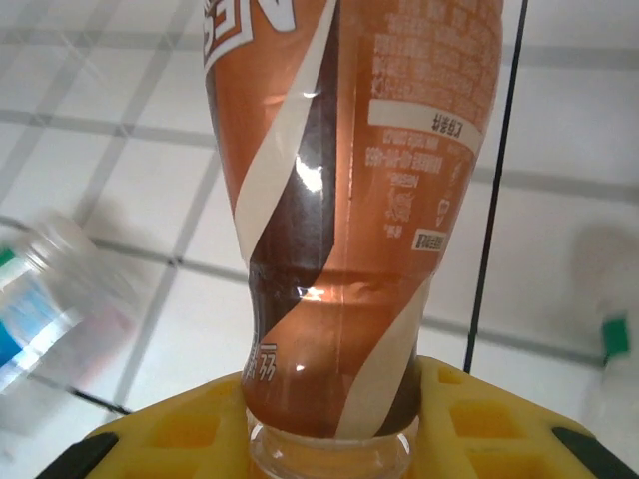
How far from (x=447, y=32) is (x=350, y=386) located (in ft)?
0.197

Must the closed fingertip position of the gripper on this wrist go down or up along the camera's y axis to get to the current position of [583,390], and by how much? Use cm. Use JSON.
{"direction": "down", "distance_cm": 4.0}

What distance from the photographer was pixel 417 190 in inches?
2.56

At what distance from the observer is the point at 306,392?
0.224 ft

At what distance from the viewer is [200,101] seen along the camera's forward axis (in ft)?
1.087

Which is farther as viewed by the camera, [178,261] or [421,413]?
[178,261]

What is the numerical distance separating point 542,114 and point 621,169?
0.191 ft

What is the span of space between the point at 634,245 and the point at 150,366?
298mm

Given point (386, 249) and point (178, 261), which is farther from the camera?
point (178, 261)

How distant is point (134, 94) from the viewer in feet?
1.157

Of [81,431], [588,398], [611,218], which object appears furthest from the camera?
[81,431]

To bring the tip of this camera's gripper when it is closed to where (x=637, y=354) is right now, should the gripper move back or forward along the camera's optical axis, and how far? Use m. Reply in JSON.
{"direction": "forward", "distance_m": 0.083}

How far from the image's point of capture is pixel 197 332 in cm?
25.6

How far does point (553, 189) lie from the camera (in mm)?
238

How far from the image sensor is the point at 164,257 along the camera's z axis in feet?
0.927

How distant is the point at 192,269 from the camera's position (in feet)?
0.900

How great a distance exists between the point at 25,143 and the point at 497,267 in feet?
1.358

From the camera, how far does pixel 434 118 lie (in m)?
0.063

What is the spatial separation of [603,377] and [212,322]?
0.730 feet

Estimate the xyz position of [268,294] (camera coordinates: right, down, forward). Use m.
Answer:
(-0.009, 0.009, 0.071)

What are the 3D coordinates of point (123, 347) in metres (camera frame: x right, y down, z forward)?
(-0.132, 0.070, 0.264)

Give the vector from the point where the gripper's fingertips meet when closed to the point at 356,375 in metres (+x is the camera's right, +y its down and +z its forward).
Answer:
(0.004, -0.012, -0.025)

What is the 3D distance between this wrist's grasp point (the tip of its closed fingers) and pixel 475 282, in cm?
16.3

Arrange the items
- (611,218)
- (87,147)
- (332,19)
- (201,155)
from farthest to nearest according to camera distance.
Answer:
(87,147)
(201,155)
(611,218)
(332,19)

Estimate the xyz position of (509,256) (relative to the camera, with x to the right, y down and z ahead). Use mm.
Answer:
(112, 8, 230)

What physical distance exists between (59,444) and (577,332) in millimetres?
316

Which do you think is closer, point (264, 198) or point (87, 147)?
point (264, 198)
